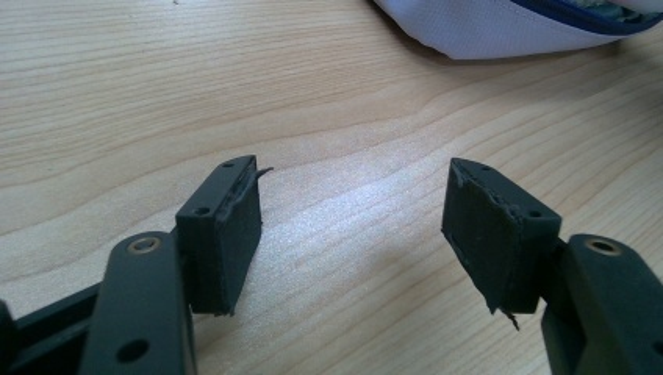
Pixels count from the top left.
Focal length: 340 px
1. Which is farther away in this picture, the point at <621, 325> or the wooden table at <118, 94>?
The wooden table at <118, 94>.
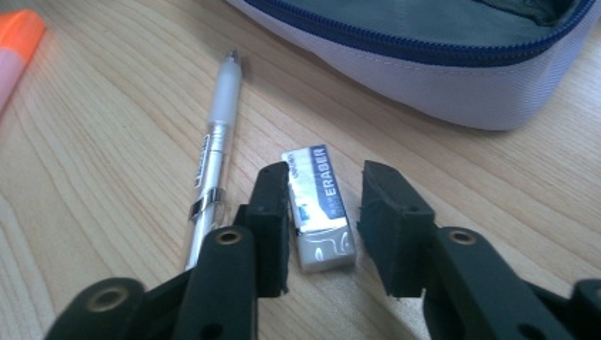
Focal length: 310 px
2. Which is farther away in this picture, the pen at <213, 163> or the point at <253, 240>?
The pen at <213, 163>.
